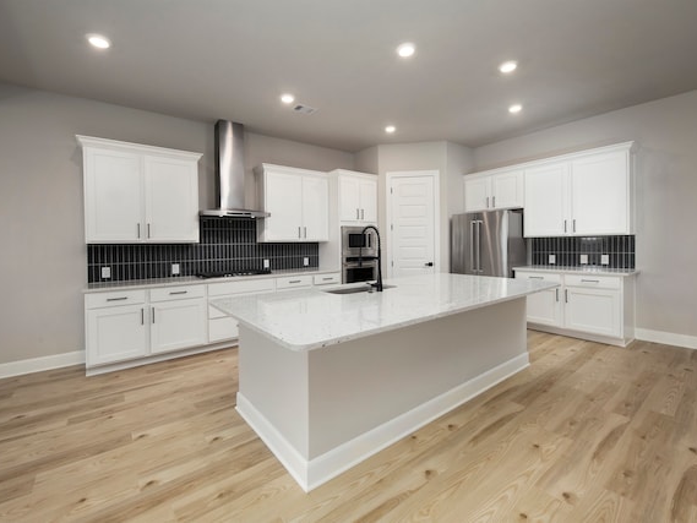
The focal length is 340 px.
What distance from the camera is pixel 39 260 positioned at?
128 inches

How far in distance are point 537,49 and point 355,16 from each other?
155 centimetres

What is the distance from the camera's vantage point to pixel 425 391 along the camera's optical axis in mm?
2315

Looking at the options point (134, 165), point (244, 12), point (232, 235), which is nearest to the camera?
point (244, 12)

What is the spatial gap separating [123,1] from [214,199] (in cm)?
237

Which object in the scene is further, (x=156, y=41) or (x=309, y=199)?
(x=309, y=199)

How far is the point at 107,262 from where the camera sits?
3573mm

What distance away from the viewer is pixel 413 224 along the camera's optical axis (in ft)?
17.2

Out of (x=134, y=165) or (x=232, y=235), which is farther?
(x=232, y=235)

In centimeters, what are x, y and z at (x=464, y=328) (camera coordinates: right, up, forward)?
(90, -52, 262)

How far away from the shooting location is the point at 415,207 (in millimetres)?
5222

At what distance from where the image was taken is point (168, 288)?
3.45 metres

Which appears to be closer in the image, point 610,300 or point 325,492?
point 325,492

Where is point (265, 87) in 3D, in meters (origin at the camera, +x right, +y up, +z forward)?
(-0.83, 1.73, 3.32)

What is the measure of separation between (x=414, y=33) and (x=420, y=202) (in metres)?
2.87

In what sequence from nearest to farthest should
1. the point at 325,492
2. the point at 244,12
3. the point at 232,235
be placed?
1. the point at 325,492
2. the point at 244,12
3. the point at 232,235

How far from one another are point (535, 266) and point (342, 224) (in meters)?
2.78

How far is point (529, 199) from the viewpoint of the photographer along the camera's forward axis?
15.2 ft

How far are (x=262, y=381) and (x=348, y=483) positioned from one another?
0.78 meters

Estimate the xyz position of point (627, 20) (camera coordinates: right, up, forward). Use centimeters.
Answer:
(198, 171, 243)

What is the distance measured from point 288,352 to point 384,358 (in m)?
0.59

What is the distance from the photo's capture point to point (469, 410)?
2.43 m

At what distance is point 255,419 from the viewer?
7.26ft
